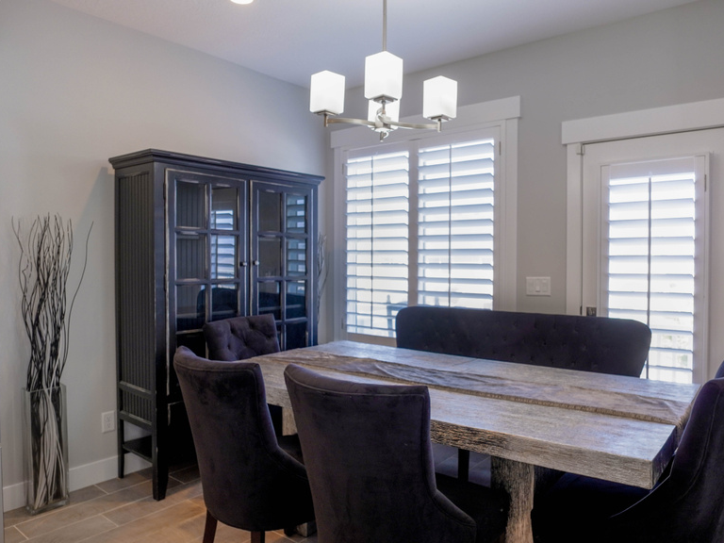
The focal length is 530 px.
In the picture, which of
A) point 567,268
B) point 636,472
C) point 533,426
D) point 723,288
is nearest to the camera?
point 636,472

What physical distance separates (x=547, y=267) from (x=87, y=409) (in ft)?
9.15

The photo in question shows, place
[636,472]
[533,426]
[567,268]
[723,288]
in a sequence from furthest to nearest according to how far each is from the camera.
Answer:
[567,268] → [723,288] → [533,426] → [636,472]

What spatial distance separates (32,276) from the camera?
290cm

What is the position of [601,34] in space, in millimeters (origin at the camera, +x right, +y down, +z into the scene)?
(1373, -1356, 2941)

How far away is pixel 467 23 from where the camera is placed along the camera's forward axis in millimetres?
2971

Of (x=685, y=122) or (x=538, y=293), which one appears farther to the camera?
(x=538, y=293)

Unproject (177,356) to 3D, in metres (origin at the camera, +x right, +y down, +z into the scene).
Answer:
(-0.64, 0.30, 1.92)

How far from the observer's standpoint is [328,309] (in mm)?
4329

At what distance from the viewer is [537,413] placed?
68.0 inches

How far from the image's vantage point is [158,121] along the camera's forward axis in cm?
337

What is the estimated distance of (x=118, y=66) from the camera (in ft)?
10.5

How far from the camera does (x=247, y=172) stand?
10.7 ft

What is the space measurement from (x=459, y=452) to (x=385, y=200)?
1.94 metres

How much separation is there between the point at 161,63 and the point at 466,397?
2.77 meters

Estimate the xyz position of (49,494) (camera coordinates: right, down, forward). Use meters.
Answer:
(-1.56, 1.12, 2.78)

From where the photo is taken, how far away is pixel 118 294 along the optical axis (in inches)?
125

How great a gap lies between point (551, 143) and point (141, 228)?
2388 mm

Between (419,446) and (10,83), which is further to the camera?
(10,83)

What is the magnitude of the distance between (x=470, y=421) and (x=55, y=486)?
2291 mm

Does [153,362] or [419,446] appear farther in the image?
[153,362]

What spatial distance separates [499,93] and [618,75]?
735 millimetres

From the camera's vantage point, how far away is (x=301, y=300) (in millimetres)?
3659
